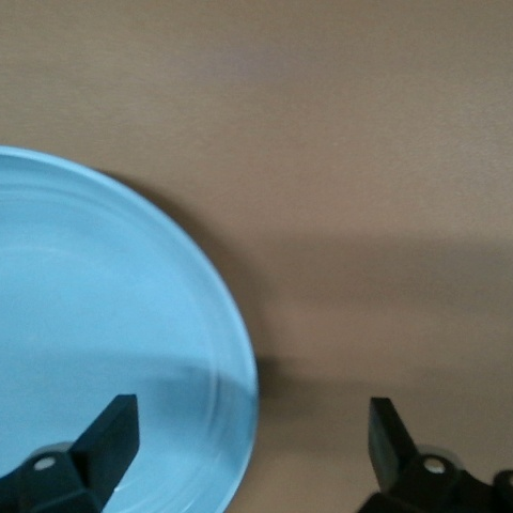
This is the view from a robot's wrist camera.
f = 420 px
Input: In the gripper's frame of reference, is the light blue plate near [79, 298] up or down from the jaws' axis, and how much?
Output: Up: 4.1 centimetres
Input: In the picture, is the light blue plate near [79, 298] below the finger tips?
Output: No
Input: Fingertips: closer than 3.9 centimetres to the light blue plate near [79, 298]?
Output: No
